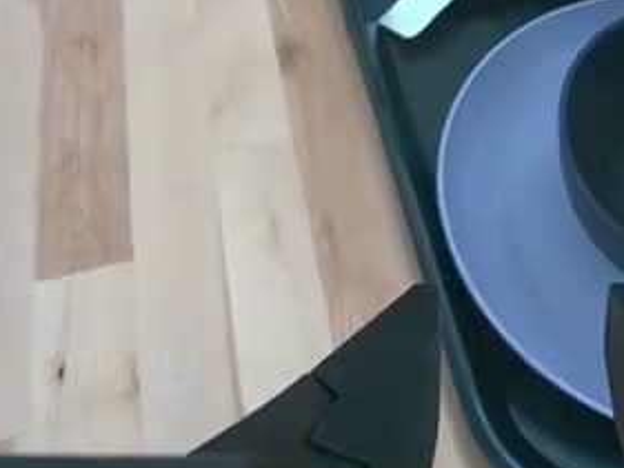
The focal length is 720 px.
(1) Compute the depth of the spot at [254, 404] in camera coordinates. Report lengths in inches.
Solution: 13.2
(2) Depth to the spot at [423, 187], please. Report lengths in inches.
Solution: 14.3
(3) Please tell me the depth of the spot at [87, 3] as seen from the camera. Report lengths in inches.
Solution: 18.7
(4) Give me the depth of the spot at [127, 336]. Report lengths in inches.
Solution: 14.2
(5) Need the farther of the spot at [620, 180] and the spot at [203, 123] from the camera.
Solution: spot at [203, 123]
